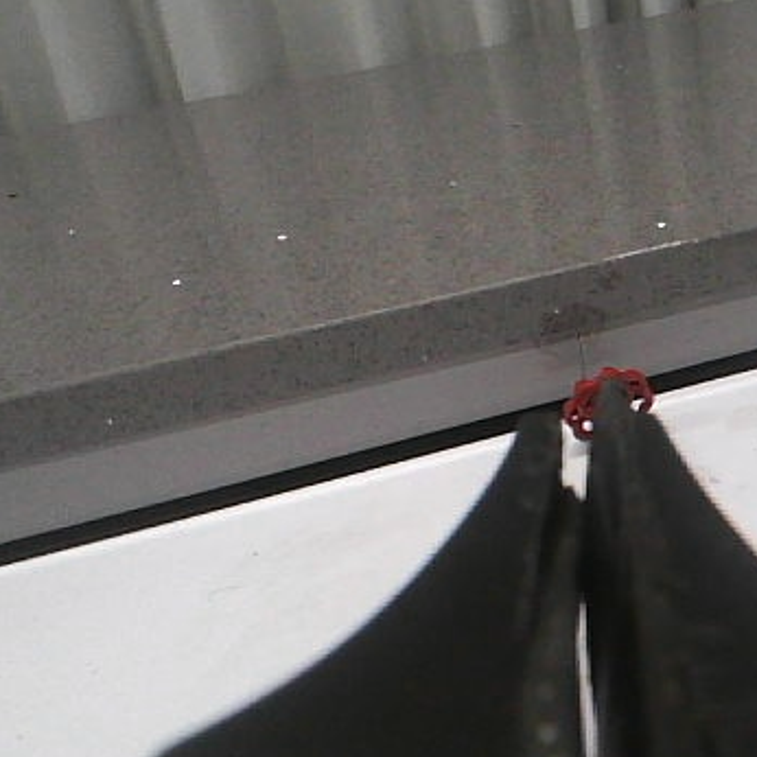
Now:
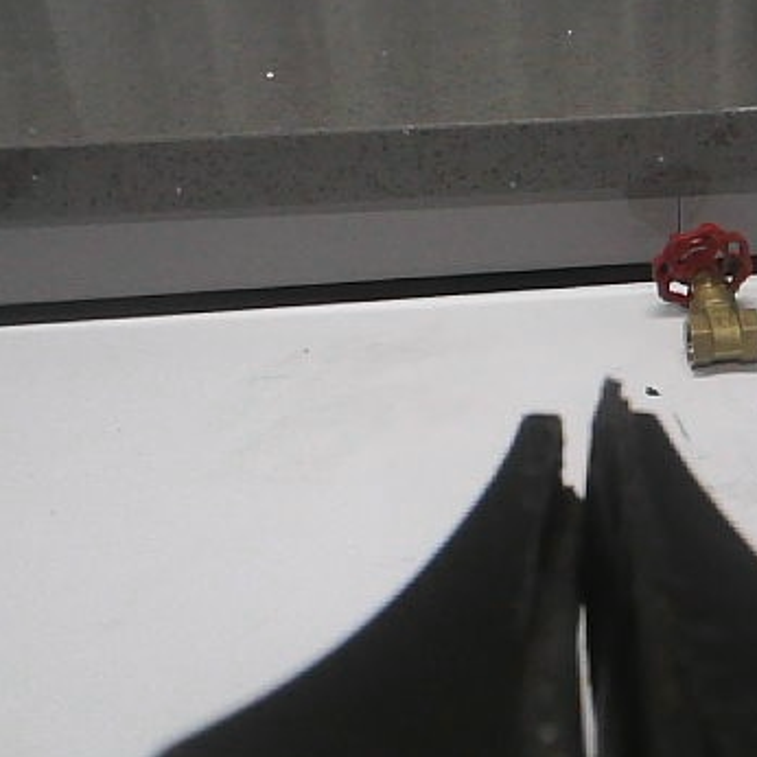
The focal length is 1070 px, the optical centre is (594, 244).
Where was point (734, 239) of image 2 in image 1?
[632, 376]
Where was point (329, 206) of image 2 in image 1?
[255, 409]
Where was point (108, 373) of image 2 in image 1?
[70, 612]
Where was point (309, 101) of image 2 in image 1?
[220, 309]
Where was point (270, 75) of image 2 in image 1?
[177, 282]
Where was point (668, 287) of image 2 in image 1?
[581, 427]
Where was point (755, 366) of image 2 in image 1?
hidden
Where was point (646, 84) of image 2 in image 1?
[531, 238]
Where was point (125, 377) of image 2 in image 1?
[88, 614]
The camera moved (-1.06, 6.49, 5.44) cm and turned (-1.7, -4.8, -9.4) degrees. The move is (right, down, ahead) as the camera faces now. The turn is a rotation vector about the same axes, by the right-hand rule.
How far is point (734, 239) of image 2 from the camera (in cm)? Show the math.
Match in image 1: (632, 376)
Lens distortion: small
Corrected for the turn = (632, 376) rotated by (1.7, 4.8, 9.4) degrees = (702, 356)
Shift in y = 356 - 239 = 117 px
Pixels from centre = 356 - 244 = 112 px
Depth = (focal length * move down - pixels from centre * move ahead) / shift = (1070 * 6.49 - 112 * 5.44) / 117 = (6944.3 - 609.28) / 117 = 6335.02 / 117 = 54.1 cm
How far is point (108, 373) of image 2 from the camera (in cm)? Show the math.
Match in image 1: (70, 612)
Lens distortion: small
Corrected for the turn = (70, 612) rotated by (1.7, 4.8, 9.4) degrees = (133, 485)
Shift in y = 485 - 373 = 112 px
Pixels from centre = 485 - 244 = 241 px
Depth = (focal length * move down - pixels from centre * move ahead) / shift = (1070 * 6.49 - 241 * 5.44) / 112 = (6944.3 - 1311.04) / 112 = 5633.26 / 112 = 50.3 cm
